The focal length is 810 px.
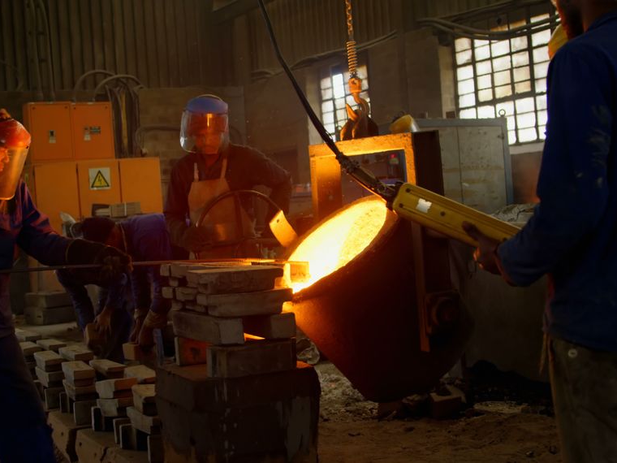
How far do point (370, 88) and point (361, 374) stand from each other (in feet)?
30.0

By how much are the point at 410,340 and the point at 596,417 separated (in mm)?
1481

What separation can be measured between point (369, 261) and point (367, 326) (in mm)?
287

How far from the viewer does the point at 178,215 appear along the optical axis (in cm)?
521

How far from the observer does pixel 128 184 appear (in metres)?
10.5

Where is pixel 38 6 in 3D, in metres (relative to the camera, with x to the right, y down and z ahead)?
(-4.59, -3.82, 13.48)

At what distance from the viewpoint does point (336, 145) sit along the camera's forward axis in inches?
147

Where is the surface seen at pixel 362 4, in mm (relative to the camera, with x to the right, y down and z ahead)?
(820, -3459, 12340)

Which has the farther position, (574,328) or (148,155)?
(148,155)

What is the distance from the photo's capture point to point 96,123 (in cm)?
1079

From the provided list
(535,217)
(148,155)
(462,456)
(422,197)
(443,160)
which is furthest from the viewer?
(148,155)

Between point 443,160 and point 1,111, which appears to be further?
point 443,160

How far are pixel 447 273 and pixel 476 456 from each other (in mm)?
1172

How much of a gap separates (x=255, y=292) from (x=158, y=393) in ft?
2.35

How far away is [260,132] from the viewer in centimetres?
1420

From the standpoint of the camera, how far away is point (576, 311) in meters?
2.07

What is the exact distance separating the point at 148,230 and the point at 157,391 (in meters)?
2.40

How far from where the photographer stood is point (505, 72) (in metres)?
10.7

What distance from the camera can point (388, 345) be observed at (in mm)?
3475

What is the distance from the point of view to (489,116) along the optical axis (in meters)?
11.0

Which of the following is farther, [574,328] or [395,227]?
[395,227]

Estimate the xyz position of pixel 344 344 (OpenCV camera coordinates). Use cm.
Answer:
(15, 48, 345)

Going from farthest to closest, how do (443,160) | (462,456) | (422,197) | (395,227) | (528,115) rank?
(528,115) → (443,160) → (462,456) → (395,227) → (422,197)
